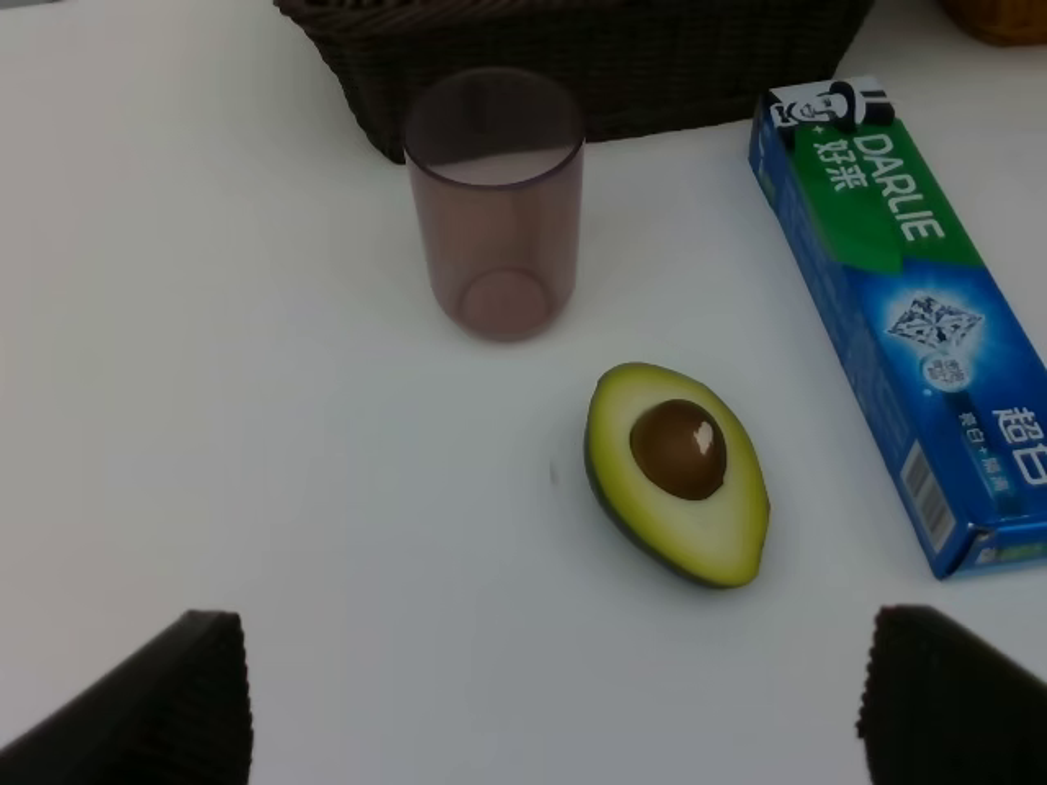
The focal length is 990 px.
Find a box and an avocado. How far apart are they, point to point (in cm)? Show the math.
Box: pixel (946, 375), depth ~ 36.4 cm
Avocado: pixel (674, 473), depth ~ 34.7 cm
Difference in the image plane ~ 10.6 cm
Depth difference = 36.4 - 34.7 = 1.7 cm
Distance = sqrt(difference in the image plane**2 + depth difference**2) = sqrt(10.6**2 + 1.7**2) = 10.7 cm
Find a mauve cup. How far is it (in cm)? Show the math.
Pixel: (493, 134)
Edge pixels: (494, 69), (494, 337)
Size in pixels = 337 - 69 = 268 px
Real size ~ 10.9 cm
Distance from the camera = focal length * real size / size in pixels = 990 * 10.9 / 268 = 40.3 cm
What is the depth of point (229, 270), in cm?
44.8
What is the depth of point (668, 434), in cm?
35.0
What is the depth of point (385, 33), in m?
0.401
